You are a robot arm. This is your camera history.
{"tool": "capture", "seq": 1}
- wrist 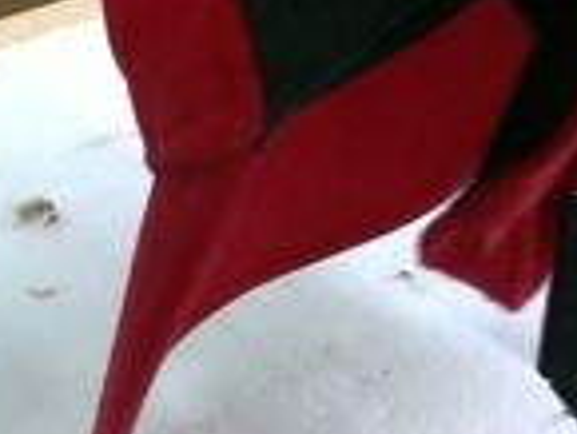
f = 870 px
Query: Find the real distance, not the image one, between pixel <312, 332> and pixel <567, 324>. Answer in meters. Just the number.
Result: 0.197
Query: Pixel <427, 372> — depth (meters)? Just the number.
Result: 0.295
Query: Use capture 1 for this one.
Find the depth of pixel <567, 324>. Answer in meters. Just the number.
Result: 0.116
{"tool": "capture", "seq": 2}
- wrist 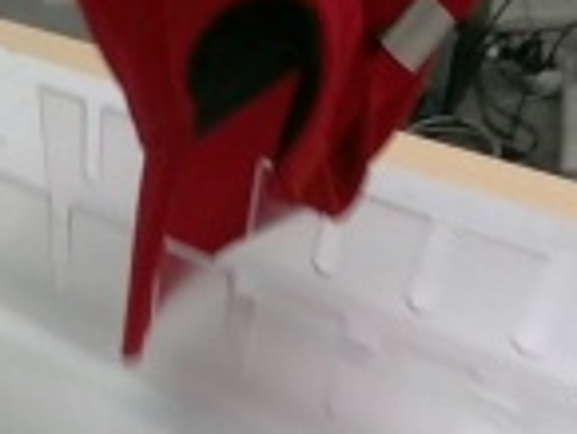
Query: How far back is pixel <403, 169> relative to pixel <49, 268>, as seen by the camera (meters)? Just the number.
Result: 0.154
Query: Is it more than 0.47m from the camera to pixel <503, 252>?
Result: nope
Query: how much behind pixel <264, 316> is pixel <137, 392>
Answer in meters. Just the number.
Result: 0.044
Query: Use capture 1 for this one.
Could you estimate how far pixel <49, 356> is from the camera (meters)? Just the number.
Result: 0.296
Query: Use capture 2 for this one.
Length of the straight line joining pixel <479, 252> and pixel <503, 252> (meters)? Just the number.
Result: 0.008
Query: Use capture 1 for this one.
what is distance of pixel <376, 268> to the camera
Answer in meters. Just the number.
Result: 0.338
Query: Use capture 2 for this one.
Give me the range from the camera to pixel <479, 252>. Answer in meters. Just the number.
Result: 0.301
